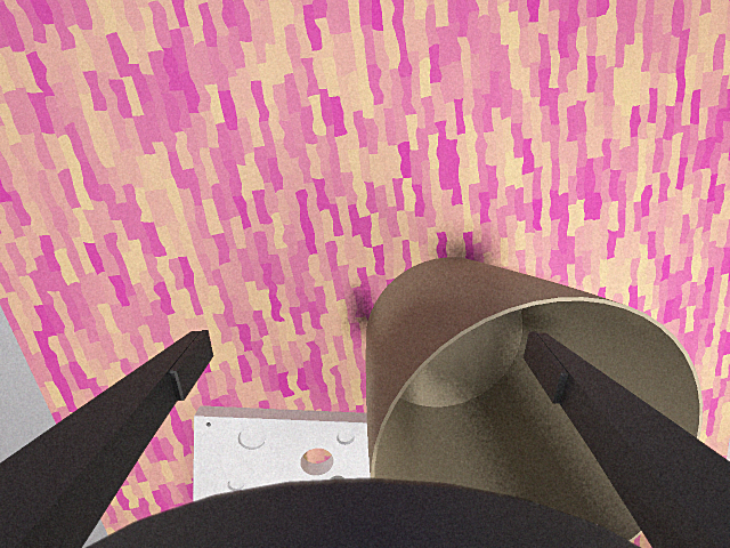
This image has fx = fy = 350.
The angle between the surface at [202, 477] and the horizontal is 0 deg.
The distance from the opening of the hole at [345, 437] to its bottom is 0.5 centimeters.
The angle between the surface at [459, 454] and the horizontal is 84 deg.
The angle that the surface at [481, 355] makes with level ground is 0 deg.
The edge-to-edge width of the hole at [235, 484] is 1.6 centimeters.
